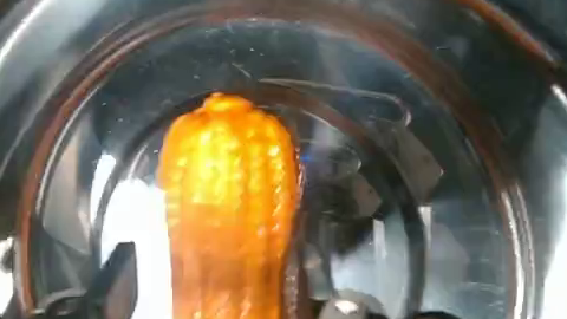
- Figure out the distance from the fingertips to the corn seen at (226, 217).
- about 39 millimeters
